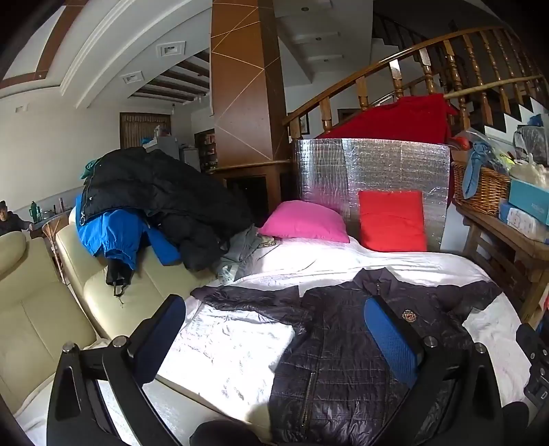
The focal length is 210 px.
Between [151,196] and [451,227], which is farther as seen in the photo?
[451,227]

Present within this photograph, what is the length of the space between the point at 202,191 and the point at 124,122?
13.544ft

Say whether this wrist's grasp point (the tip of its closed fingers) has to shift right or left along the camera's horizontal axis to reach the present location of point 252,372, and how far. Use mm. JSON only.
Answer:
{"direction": "left", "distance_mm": 50}

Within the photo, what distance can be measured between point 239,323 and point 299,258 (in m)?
0.423

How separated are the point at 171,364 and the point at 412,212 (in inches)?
52.12

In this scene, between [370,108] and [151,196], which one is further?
[370,108]

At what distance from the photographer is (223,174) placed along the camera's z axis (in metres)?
1.237

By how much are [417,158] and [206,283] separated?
132.6 cm

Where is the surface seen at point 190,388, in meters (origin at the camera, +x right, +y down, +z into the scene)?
(-0.206, 0.381, 0.397)

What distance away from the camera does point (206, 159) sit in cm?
489.3

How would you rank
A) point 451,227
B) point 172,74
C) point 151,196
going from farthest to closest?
point 172,74 > point 451,227 > point 151,196

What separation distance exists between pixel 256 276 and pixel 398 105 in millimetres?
1275

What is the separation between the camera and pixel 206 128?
4.706 metres

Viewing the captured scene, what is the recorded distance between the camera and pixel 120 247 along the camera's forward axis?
1.596 ft

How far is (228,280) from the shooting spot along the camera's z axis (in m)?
0.832

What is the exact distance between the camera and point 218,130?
1173mm

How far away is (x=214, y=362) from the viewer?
1.519 feet

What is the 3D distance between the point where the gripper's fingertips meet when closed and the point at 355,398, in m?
0.380

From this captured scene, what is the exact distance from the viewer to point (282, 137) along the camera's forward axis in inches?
49.20

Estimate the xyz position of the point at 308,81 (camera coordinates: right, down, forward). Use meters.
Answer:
(0.778, -3.413, 3.715)

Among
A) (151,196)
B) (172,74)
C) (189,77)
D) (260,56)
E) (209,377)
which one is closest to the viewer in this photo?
(209,377)

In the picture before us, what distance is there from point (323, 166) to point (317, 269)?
2.261 ft

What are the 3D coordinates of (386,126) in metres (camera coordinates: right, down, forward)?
(0.676, -0.653, 1.010)

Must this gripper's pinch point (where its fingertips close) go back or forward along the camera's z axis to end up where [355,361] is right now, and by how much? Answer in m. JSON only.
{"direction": "forward", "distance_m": 0.269}

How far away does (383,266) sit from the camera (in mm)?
799

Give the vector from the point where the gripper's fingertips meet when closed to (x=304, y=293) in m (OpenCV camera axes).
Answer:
(0.101, 0.152, 0.533)
